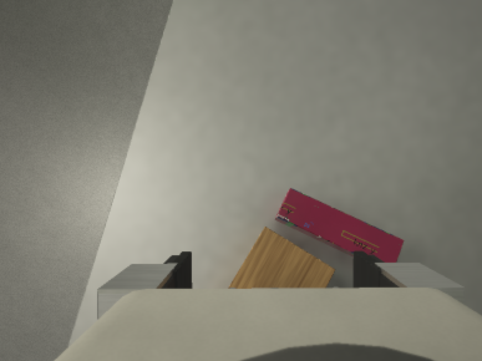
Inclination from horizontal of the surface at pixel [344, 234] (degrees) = 0
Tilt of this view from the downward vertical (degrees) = 13
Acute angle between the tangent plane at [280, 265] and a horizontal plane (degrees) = 0
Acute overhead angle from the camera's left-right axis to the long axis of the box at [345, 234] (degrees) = 26
